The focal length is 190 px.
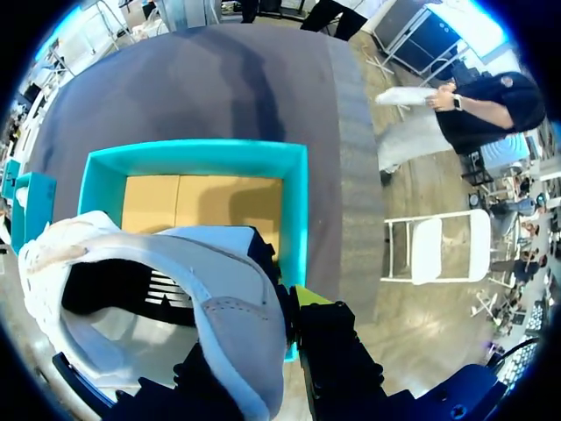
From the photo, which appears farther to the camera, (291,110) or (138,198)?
(291,110)

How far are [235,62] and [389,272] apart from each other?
1.579 m

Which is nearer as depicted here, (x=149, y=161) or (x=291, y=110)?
(x=149, y=161)

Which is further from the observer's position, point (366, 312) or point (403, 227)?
point (403, 227)

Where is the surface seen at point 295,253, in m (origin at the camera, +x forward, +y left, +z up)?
(0.238, -0.022, -0.051)

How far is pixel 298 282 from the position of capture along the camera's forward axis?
21.8 centimetres

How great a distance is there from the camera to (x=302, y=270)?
0.220m

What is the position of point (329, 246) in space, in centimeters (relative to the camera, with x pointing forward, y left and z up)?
(37.2, -10.4, -6.5)

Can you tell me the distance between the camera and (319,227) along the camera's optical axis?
0.372m

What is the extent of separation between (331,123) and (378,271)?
37.6 centimetres

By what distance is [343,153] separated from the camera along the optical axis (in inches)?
15.63

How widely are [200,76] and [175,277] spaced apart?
52.0cm

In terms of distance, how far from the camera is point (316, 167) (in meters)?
0.382

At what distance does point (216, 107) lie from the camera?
1.179 feet

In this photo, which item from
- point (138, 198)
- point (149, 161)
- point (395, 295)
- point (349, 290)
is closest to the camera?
point (149, 161)

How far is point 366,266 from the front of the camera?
38.3cm

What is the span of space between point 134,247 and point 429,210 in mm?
2026

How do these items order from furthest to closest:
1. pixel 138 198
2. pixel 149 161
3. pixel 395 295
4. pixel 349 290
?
pixel 395 295 > pixel 349 290 > pixel 138 198 > pixel 149 161

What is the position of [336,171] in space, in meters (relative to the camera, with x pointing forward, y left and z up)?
(0.388, -0.126, 0.096)

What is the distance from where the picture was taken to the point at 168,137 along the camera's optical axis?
1.106ft

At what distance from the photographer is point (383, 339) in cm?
120.8

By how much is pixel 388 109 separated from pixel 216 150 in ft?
6.334

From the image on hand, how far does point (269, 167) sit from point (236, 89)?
0.257m
